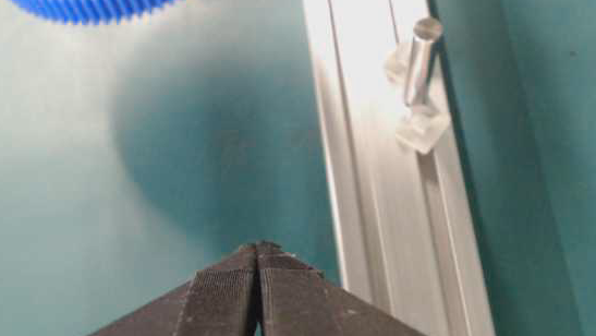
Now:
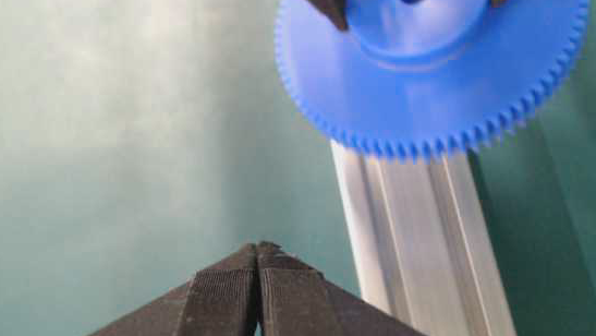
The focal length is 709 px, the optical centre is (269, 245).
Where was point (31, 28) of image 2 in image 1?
[12, 6]
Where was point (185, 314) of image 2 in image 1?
on the gripper
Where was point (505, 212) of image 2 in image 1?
[498, 242]
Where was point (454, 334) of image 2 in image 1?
out of view
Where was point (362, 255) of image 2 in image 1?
[350, 280]
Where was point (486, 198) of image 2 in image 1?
[480, 226]
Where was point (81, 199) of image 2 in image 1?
[58, 196]
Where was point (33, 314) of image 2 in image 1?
[2, 317]
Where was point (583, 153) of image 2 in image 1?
[581, 186]
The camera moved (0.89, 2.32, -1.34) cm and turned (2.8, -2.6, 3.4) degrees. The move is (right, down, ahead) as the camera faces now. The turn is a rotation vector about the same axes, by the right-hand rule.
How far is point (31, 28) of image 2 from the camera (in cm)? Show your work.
Same point in image 1: (12, 6)
Lens distortion: small
With the camera's turn undone = (12, 6) rotated by (-2.8, 2.6, -3.4) degrees = (39, 61)
Disparity in y = 61 - 28 = 33 px
Pixels from centre = 61 - 245 = -184 px
Depth = (focal length × move down - pixels from centre × move ahead) / disparity = (709 × 2.32 - (-184) × (-1.34)) / 33 = (1644.88 - 246.56) / 33 = 1398.32 / 33 = 42.4 cm
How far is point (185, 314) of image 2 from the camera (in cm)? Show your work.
Same point in image 1: it moves with the camera, so can't triangulate
Estimated depth ≈ 11.0 cm
